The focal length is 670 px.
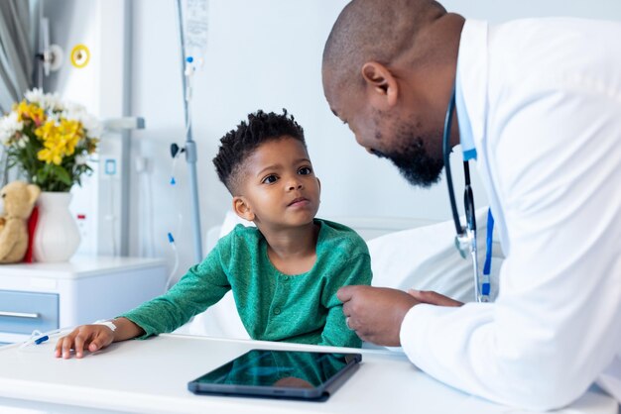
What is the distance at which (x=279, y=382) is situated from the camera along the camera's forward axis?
2.57 feet

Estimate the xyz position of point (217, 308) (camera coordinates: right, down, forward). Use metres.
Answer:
(-0.26, 0.28, 1.88)

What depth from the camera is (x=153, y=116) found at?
2.68 meters

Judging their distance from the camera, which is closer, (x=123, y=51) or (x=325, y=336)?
(x=325, y=336)

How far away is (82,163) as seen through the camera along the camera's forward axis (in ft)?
8.11

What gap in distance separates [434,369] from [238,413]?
26cm

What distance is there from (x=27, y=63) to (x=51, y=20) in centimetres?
22

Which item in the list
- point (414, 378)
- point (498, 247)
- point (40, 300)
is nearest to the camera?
point (414, 378)

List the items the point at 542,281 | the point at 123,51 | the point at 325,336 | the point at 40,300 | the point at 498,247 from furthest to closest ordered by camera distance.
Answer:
the point at 123,51 > the point at 40,300 > the point at 498,247 > the point at 325,336 > the point at 542,281

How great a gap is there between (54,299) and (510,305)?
5.80 ft

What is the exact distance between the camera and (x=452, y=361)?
0.81m

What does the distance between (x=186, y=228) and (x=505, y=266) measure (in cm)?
199

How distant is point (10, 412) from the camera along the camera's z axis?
831mm

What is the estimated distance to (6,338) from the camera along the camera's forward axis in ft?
7.21

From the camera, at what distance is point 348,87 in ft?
3.36

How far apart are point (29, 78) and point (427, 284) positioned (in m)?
1.97

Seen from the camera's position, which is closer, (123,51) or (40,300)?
(40,300)

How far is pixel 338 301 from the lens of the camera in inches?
52.2

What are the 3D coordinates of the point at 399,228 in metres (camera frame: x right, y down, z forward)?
(0.28, 0.07, 2.14)

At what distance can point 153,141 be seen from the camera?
270 centimetres

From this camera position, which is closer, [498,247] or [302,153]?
[302,153]

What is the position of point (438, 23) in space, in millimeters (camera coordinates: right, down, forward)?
(186, -267, 979)

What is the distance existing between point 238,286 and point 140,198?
1457 mm
